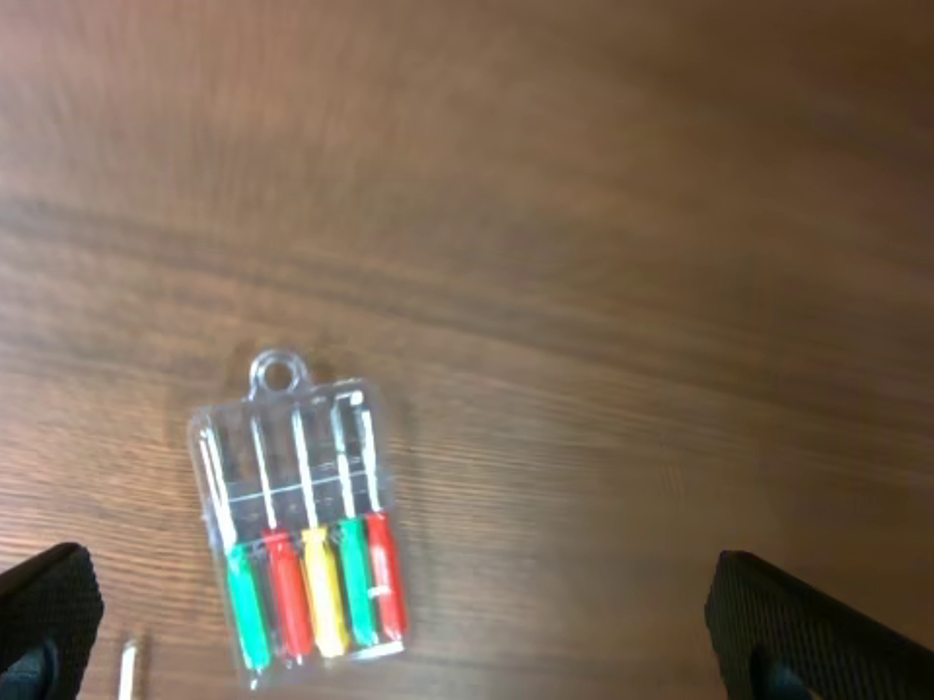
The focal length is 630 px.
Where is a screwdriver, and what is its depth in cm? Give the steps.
Pixel: (318, 555)
Edges: (295, 411), (334, 656)
Apparent span = sqrt((334 - 295)**2 + (656 - 411)**2) = 248 px
Physical span ~ 10.6 cm
Distance from the camera = focal length * physical span / apparent span = 630 * 10.6 / 248 = 26.9 cm
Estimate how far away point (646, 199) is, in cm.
27.4
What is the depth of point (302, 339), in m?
0.250
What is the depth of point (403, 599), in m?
0.271
